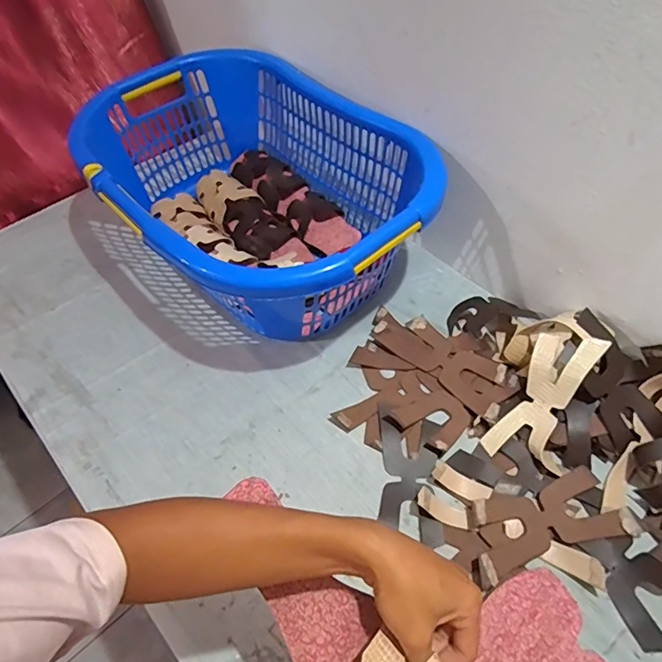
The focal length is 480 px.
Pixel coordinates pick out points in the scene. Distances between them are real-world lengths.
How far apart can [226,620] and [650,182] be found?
27.17 inches

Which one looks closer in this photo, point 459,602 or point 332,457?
point 459,602

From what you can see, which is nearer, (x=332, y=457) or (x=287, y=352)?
(x=332, y=457)

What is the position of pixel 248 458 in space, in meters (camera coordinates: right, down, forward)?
(-0.116, 0.179, 0.670)

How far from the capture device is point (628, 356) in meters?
0.677

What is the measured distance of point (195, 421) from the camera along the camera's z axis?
27.65 inches

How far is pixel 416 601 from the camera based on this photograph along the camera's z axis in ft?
1.116

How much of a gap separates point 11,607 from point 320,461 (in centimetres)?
43.2

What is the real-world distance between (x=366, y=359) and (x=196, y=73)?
63.1cm

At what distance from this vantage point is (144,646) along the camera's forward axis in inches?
44.45

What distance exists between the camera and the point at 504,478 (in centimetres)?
64.0

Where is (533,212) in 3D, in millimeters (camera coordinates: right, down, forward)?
(285, -167, 673)

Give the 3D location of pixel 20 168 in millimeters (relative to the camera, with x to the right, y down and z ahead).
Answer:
(-719, -376, 1107)

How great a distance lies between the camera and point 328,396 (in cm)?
71.7

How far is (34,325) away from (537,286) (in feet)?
2.730

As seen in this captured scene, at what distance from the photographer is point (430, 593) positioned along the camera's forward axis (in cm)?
34.2

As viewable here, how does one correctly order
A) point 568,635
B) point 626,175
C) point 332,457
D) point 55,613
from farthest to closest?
point 332,457 → point 626,175 → point 568,635 → point 55,613

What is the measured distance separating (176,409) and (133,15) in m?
0.915

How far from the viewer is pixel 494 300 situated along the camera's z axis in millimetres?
771

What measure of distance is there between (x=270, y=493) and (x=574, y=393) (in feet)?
1.391

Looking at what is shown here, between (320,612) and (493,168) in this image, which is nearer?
(320,612)

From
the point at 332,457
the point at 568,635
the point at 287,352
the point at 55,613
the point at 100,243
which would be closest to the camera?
the point at 55,613

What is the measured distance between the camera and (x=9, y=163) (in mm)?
1144
